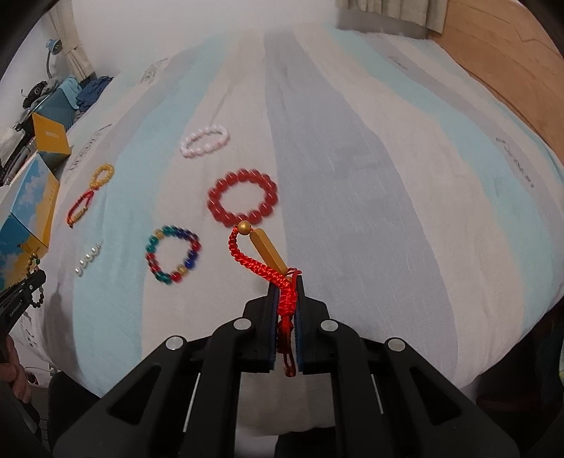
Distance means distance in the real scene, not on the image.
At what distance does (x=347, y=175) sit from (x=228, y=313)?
0.624 feet

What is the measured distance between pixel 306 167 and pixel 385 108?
9.14 inches

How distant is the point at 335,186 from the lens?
0.754 ft

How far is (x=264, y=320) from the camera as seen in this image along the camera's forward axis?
0.252ft

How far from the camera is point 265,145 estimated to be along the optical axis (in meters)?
0.272

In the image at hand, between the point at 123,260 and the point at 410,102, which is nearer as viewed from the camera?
the point at 123,260

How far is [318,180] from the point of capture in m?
0.236

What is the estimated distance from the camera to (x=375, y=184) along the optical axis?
23.0cm

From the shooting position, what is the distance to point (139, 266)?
0.633ft

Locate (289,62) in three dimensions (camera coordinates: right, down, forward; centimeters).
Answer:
(0.4, -49.0, 50.1)

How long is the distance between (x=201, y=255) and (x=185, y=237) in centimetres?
2.8

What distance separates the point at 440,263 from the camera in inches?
6.97

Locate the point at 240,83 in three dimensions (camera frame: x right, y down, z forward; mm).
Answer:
(-113, -352, 430)

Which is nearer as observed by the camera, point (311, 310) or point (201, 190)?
point (311, 310)

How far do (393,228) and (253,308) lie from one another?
169mm

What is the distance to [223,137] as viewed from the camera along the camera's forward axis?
0.920ft

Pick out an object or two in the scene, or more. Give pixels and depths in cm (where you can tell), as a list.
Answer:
- red bead bracelet [242,202]
- gold bar [269,251]: 12.0 cm
- wooden floor [501,53]
- multicolour bead bracelet [173,254]

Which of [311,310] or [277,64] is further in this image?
[277,64]
